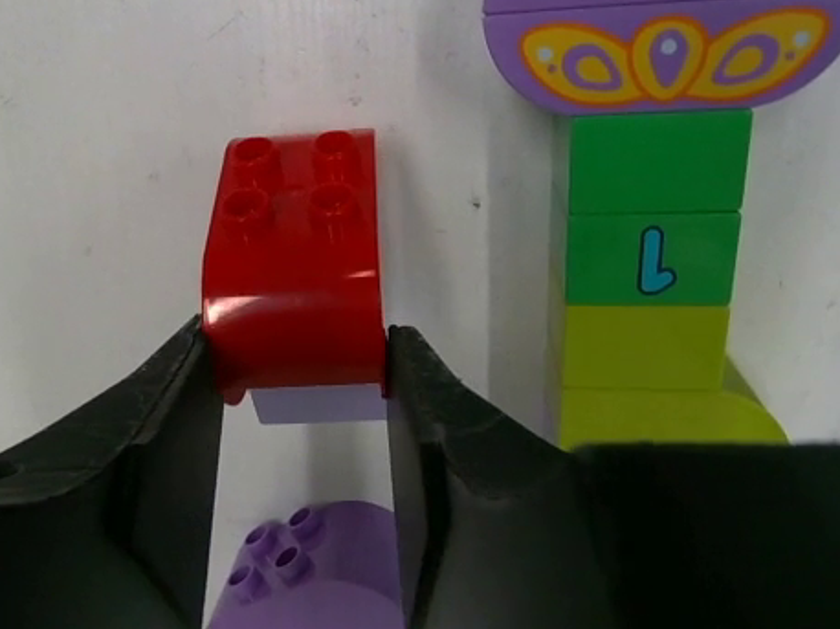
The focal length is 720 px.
In this image, is the red brick narrower than 60 mm?
Yes
So how long's the red brick in mm?
63 mm
Depth to the red brick, please. Give it in mm.
132 mm
